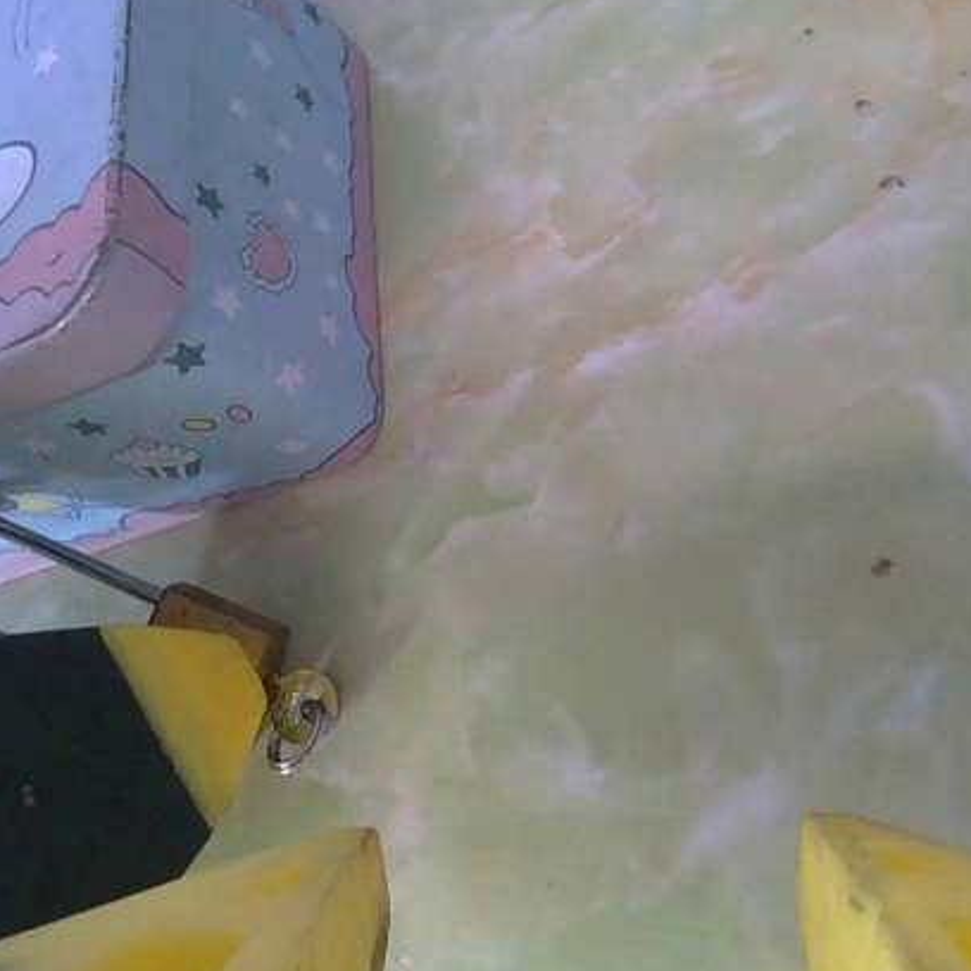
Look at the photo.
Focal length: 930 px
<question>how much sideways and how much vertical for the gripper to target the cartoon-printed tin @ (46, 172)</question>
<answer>left: 0.091m, up: 0.058m</answer>
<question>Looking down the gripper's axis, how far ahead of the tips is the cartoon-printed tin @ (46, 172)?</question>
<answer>0.095m</answer>
